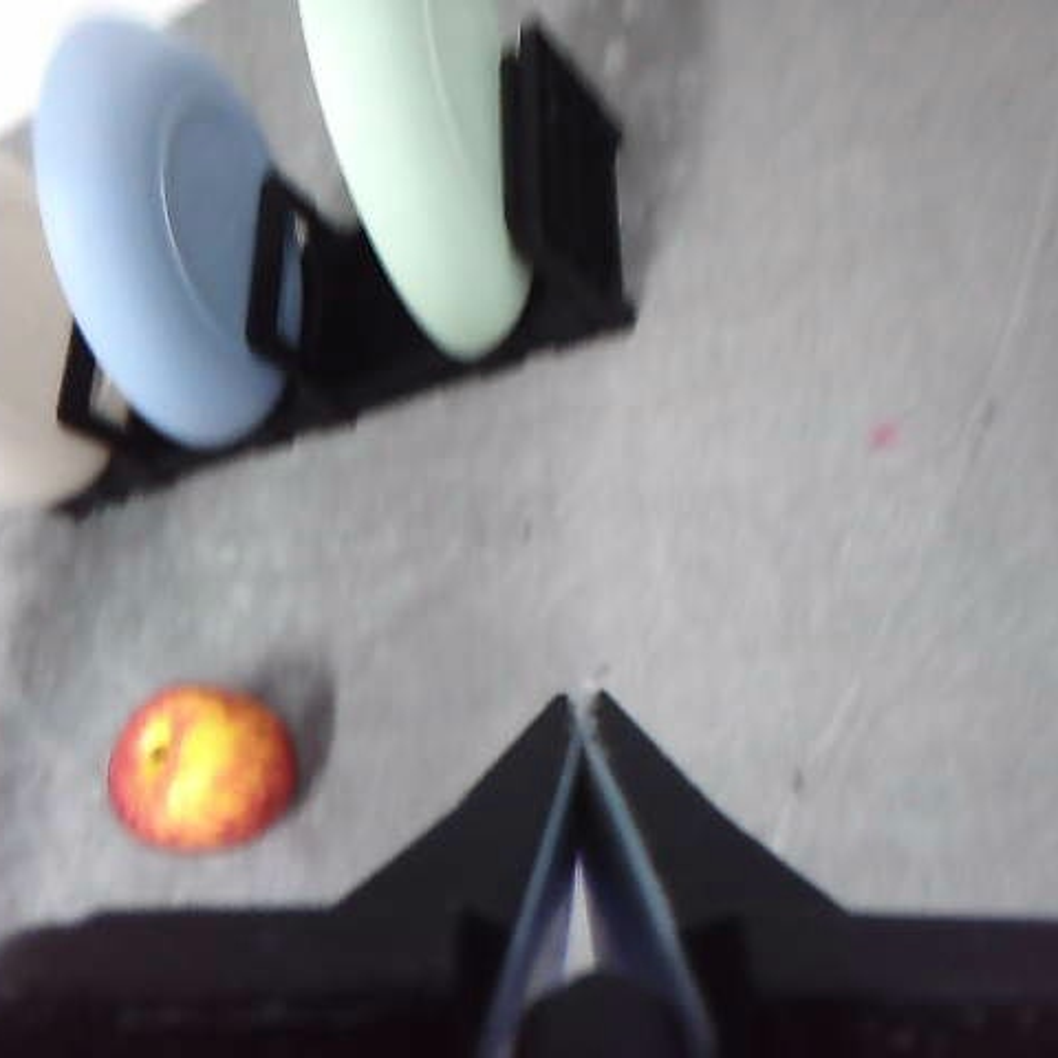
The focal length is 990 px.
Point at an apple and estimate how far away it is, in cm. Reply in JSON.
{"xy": [203, 772], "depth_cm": 41.8}
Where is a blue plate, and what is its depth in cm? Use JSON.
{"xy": [150, 148], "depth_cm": 41.4}
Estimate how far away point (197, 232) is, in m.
0.444
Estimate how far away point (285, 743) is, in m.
0.452
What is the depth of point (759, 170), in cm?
43.6
